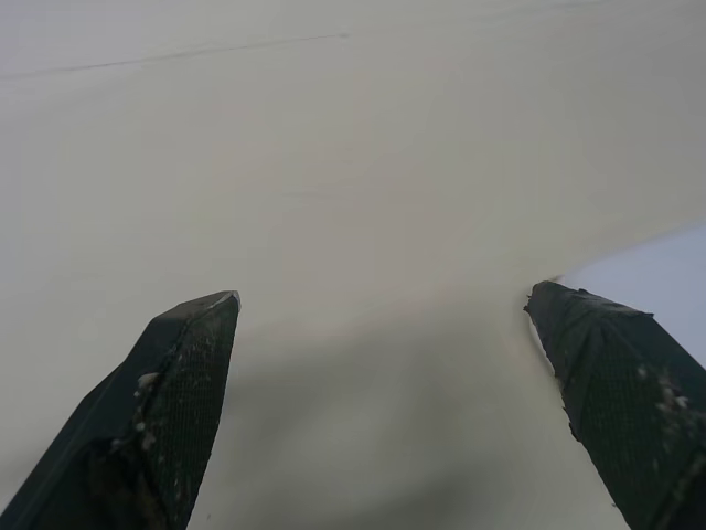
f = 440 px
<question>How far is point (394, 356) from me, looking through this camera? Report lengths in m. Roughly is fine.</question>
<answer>0.15</answer>
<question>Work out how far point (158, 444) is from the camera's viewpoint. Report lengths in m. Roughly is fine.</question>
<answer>0.06</answer>
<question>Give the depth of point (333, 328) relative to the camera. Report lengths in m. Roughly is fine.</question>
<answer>0.15</answer>
